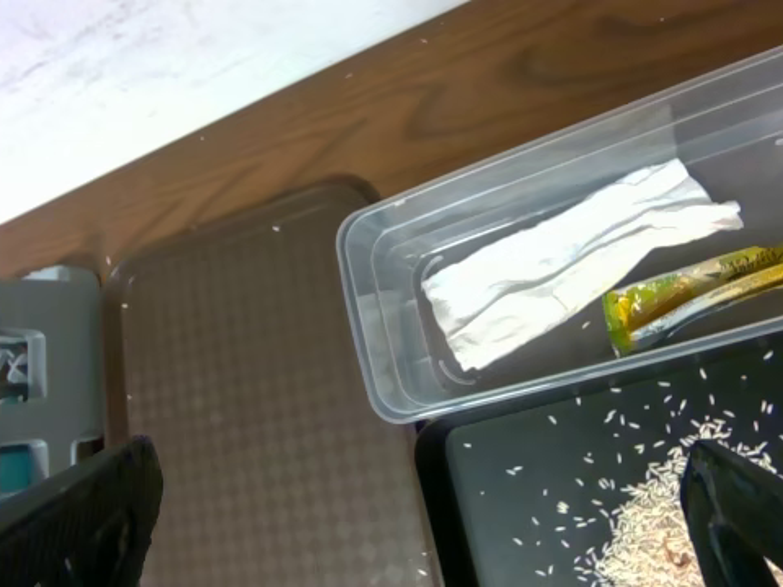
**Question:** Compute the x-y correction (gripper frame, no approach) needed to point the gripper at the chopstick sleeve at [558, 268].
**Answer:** right: 0.098 meters; down: 0.067 meters

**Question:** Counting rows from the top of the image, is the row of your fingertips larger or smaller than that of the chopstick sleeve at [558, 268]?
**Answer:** larger

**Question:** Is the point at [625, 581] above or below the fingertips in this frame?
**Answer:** below

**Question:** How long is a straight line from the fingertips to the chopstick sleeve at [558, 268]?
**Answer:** 0.295 meters

